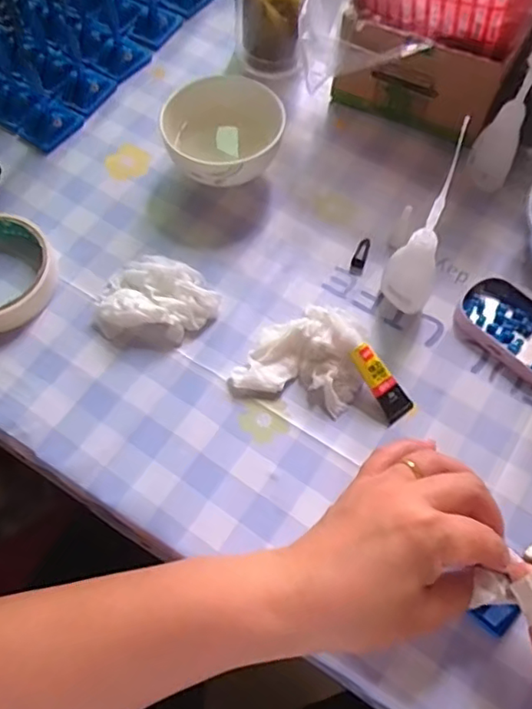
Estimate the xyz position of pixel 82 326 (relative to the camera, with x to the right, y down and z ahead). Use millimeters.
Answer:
(-125, -19, 395)

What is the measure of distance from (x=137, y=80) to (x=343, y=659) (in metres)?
0.466

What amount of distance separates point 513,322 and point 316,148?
20.2 centimetres

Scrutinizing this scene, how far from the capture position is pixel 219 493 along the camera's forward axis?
34.6 cm

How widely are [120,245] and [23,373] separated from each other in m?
0.116

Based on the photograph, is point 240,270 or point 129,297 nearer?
point 129,297

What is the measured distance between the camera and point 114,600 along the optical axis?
0.946 ft

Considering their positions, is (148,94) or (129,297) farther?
(148,94)

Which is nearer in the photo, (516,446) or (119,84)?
(516,446)

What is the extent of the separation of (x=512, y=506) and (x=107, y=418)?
250mm

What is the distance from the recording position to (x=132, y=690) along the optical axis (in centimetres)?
27.7

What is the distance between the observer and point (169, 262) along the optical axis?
0.401 metres

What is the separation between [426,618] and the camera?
0.915 ft

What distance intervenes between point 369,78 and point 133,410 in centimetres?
31.7

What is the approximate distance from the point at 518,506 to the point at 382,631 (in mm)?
130

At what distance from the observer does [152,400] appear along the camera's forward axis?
0.371 meters

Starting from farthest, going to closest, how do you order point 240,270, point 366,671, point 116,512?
point 240,270, point 116,512, point 366,671

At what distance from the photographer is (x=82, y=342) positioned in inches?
15.28

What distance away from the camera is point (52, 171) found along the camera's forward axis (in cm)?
45.5

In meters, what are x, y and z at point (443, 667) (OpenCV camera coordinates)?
(0.092, 0.164, 0.306)

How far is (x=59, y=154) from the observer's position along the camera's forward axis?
18.30 inches

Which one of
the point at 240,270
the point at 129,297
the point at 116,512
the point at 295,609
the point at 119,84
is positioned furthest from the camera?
the point at 119,84

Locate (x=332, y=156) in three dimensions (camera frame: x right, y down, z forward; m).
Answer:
(0.052, -0.155, 0.472)
